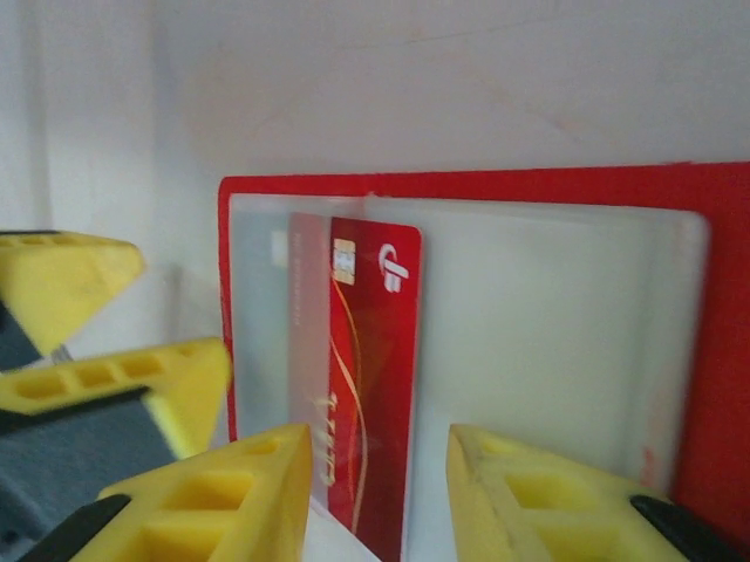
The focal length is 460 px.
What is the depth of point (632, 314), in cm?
7.8
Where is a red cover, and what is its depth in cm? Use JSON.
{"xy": [711, 485], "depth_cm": 7.1}
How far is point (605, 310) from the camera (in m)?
0.081
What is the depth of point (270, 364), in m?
0.169
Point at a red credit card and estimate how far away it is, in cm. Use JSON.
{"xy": [363, 441], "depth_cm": 13.1}
